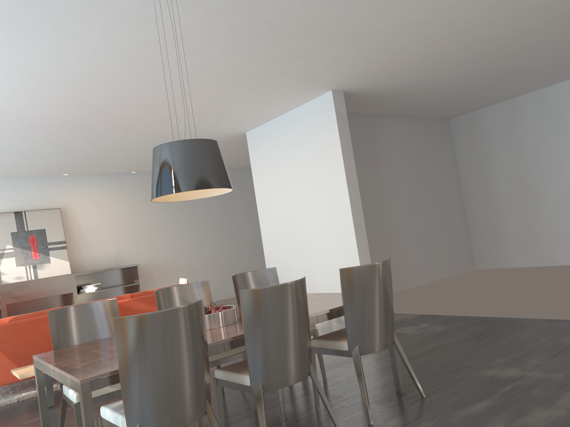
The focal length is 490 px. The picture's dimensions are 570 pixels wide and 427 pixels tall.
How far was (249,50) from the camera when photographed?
5.00 meters

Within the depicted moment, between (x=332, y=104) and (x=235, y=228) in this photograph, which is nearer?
(x=332, y=104)

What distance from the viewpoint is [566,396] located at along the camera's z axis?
9.89 feet

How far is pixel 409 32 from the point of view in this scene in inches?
204

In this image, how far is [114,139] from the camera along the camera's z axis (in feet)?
25.2

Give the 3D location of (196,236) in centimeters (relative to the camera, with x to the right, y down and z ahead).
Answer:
(-209, 63, 1162)

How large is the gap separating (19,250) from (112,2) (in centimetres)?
697

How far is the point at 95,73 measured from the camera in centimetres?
496

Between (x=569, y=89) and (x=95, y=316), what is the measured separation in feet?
27.3

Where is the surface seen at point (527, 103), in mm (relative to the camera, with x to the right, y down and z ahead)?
(4403, -1919, 8966)

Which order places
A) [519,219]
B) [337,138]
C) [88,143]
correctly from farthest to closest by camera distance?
[519,219] → [88,143] → [337,138]

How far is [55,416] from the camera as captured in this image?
426 cm

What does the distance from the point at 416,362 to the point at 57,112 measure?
495 centimetres

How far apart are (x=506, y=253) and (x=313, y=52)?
6321mm

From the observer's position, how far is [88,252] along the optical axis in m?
10.1

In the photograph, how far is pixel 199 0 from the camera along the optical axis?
3851 millimetres

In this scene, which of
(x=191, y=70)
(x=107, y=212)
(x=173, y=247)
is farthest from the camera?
(x=173, y=247)

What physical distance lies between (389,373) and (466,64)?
14.6 ft

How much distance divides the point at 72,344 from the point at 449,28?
466cm

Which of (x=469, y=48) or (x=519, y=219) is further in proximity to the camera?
(x=519, y=219)

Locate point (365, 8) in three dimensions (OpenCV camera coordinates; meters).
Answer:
(0.72, -1.81, 4.44)

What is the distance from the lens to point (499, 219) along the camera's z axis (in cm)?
959

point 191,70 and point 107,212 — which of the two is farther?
point 107,212
